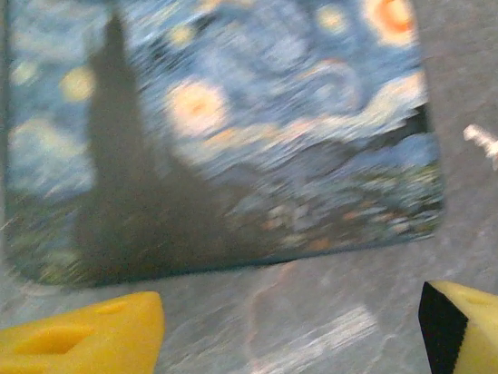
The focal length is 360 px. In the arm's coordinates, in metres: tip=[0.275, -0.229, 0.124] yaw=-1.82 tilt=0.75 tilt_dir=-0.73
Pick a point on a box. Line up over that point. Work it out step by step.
Box: pixel (228, 123)
Spot straight below the gripper: (211, 268)
Gap right in the picture ≈ -0.009 m (as if seen from straight overhead; perspective puts the point's pixel right of the landing spot)
Gap up in the picture ≈ 0.060 m
Picture right, in the arm's axes = (cos(yaw), sin(yaw)) = (cos(-1.82), sin(-1.82)) = (-0.247, -0.969)
Picture up, in the arm's axes = (-sin(yaw), cos(yaw)) = (0.969, -0.247)
Move = gap right · picture right + gap up · picture up = -0.009 · (-0.247, -0.969) + 0.060 · (0.969, -0.247) = (0.060, -0.006) m
Goal = tip + move = (0.275, -0.229) + (0.060, -0.006) = (0.335, -0.235) m
Length of the move = √(0.060² + (-0.006)²) = 0.060 m
Lined up before the move (within 0.02 m)? 0.060 ≥ 0.02, so no
